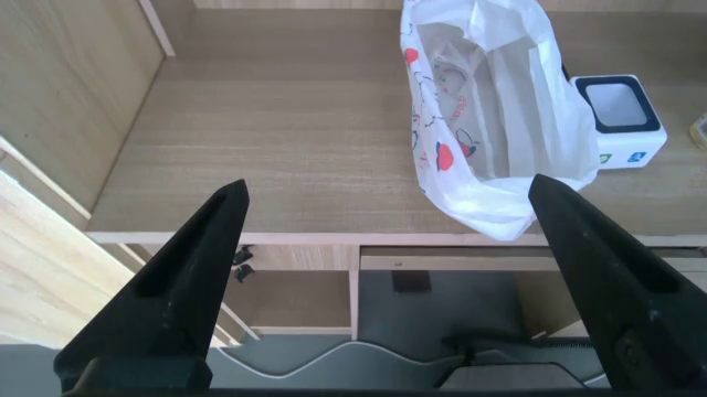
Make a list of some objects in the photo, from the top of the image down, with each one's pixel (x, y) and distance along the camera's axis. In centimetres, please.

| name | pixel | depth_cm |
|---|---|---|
| white plastic bag | [494, 108] | 51.2 |
| white electronic device | [631, 132] | 44.4 |
| black plastic part | [645, 322] | 7.4 |
| black plastic part | [160, 324] | 7.3 |

